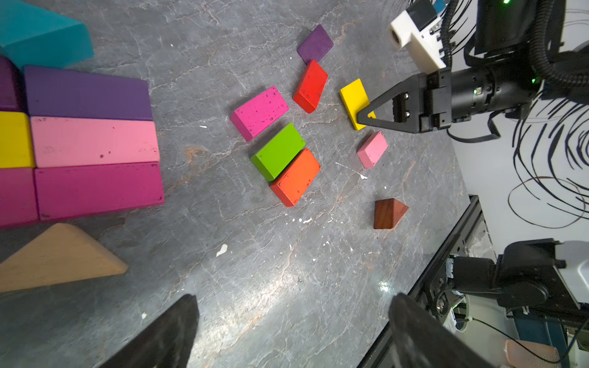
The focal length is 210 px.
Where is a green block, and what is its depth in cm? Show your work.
Position in the image: (277, 154)
Opposite edges: (269, 141), (289, 163)
Apparent span = sqrt((289 - 269)^2 + (163 - 141)^2) = 30 px
Real span: about 2.9 cm
Depth = focal length * real span / apparent span = 210 * 2.9 / 30 = 20.3 cm
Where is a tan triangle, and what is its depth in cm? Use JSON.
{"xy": [62, 256], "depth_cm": 10.6}
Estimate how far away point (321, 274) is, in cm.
23.5
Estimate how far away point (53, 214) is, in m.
0.12
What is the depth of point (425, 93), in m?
0.26
